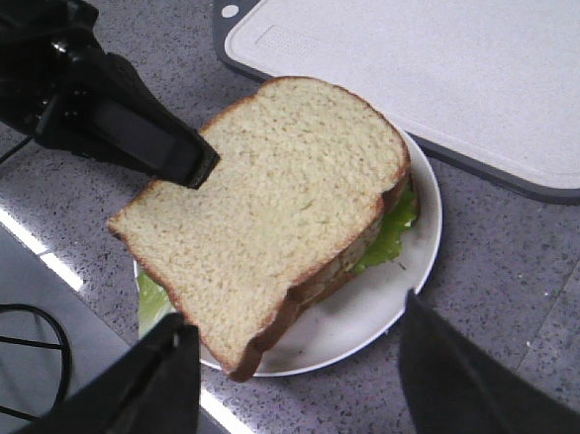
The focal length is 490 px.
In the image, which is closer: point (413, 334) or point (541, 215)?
point (413, 334)

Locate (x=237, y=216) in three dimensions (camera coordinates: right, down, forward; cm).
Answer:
(-2.7, -0.1, 25.2)

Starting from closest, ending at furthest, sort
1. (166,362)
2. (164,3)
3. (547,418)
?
1. (547,418)
2. (166,362)
3. (164,3)

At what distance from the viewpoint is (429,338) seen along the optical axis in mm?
94

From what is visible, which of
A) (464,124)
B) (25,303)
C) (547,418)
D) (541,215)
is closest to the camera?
(547,418)

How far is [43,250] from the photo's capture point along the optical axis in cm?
34.5

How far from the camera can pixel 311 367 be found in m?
0.238

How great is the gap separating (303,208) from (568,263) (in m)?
0.140

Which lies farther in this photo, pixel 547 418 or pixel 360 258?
pixel 360 258

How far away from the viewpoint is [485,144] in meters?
0.294

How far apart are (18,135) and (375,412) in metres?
0.365

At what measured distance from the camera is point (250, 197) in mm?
255

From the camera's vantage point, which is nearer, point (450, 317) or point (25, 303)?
point (450, 317)

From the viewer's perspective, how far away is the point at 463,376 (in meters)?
0.081

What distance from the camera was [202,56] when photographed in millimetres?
413

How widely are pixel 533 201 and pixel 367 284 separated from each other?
10.5cm

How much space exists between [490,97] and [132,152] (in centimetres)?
22.1

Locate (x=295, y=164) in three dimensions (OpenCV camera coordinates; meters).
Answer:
(0.003, -0.028, 0.261)

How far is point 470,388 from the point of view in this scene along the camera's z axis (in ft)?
0.254

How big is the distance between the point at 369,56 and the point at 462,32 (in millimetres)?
66

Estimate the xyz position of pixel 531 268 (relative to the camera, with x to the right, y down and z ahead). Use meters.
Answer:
(0.126, 0.027, 0.258)

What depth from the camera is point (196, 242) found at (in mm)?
249

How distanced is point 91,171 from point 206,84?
0.371 ft
